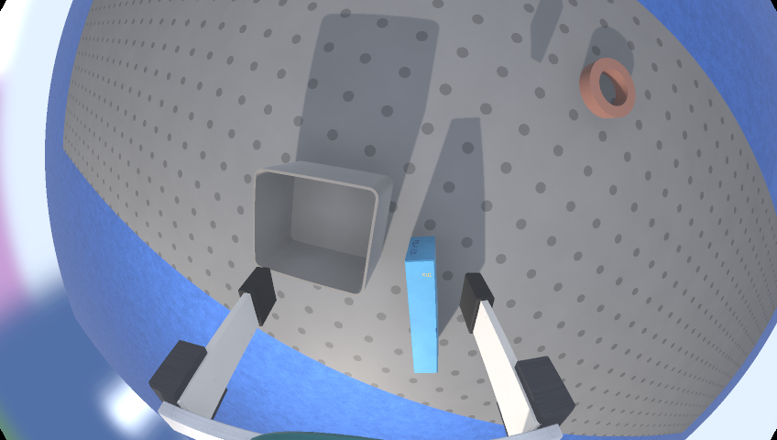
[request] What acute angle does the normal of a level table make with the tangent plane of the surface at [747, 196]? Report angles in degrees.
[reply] 90
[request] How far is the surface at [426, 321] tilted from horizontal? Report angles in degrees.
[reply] 0
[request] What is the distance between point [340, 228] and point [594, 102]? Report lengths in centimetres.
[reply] 24
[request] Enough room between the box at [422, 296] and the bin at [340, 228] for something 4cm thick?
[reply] No
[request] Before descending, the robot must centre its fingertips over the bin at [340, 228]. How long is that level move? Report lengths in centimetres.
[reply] 5
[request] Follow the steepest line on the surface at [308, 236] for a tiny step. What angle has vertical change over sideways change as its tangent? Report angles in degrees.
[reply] 0
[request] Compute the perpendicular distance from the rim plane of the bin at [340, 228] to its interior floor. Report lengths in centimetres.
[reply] 6
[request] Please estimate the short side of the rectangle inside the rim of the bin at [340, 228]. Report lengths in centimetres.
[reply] 7
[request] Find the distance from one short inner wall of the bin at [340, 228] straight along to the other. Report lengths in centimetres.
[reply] 9
